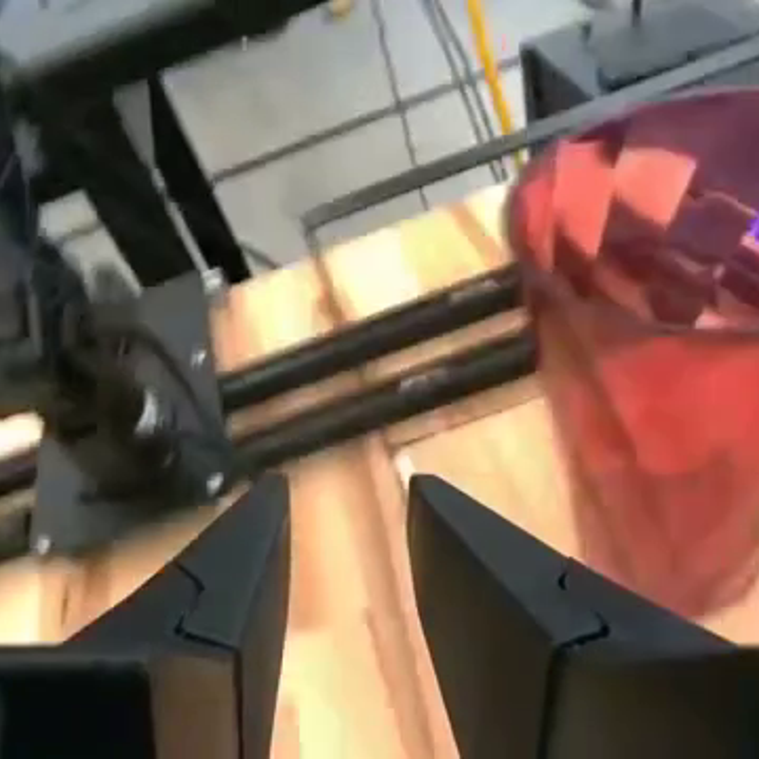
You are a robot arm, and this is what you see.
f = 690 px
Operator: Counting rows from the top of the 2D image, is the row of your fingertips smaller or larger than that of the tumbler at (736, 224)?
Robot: larger
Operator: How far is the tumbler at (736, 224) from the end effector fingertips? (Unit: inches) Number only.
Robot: 6
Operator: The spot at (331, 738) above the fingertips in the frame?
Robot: no
